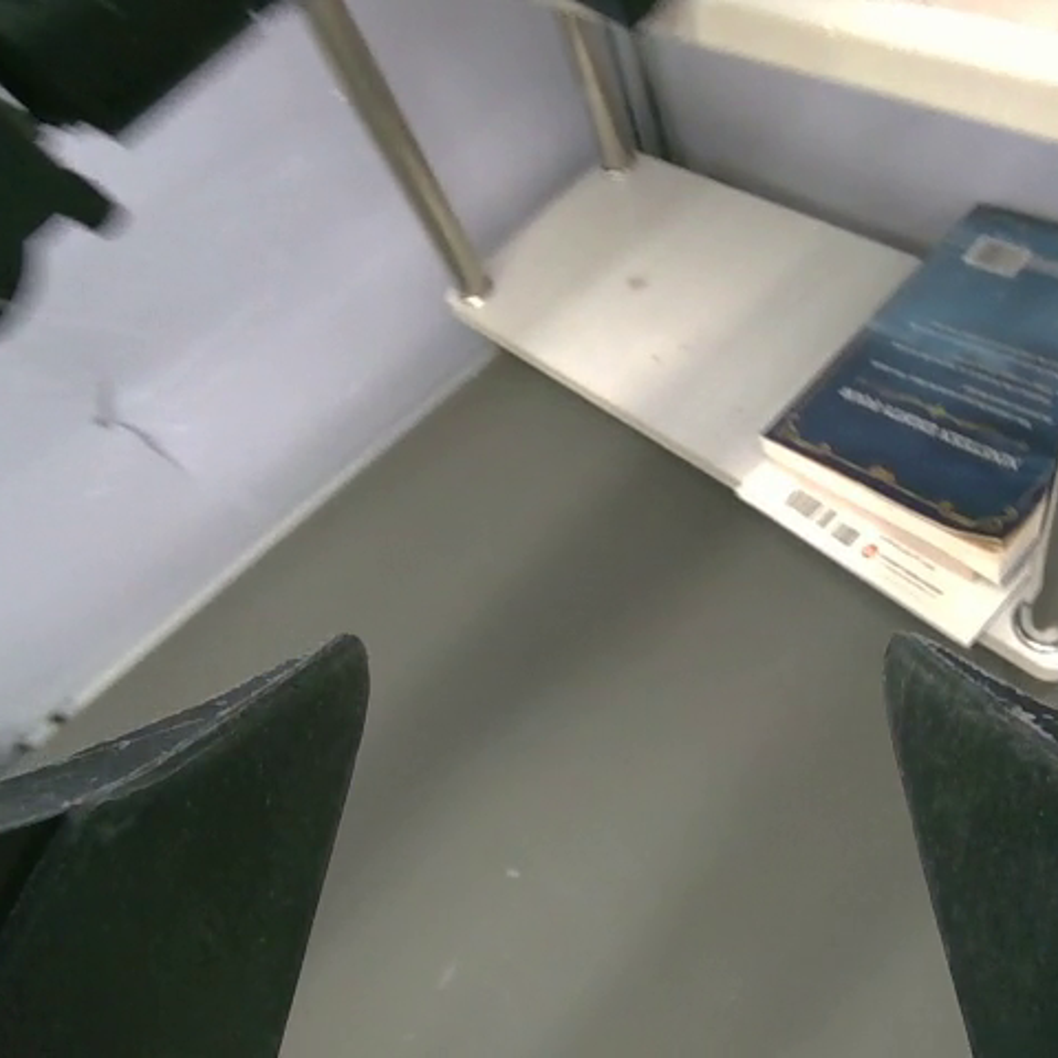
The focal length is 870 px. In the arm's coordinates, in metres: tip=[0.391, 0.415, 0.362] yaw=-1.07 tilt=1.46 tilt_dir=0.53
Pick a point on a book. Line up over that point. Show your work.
Book: pixel (933, 428)
Spot straight below the gripper: (771, 950)
Offset right in the image ~ 0.108 m
Offset up in the image ~ 0.222 m
Image right, in the arm's axes = (cos(yaw), sin(yaw)) = (cos(-1.07), sin(-1.07)) = (0.480, -0.877)
Image up, in the arm's axes = (-sin(yaw), cos(yaw)) = (0.877, 0.480)
Move = offset right * image right + offset up * image up = 0.108 * (0.480, -0.877) + 0.222 * (0.877, 0.480) = (0.247, 0.012) m
Goal = tip + move = (0.391, 0.415) + (0.247, 0.012) = (0.638, 0.427) m
Length of the move = sqrt(0.247**2 + 0.012**2) = 0.247 m
Lined up before the move (within 0.02 m)? 0.247 >= 0.02, so no
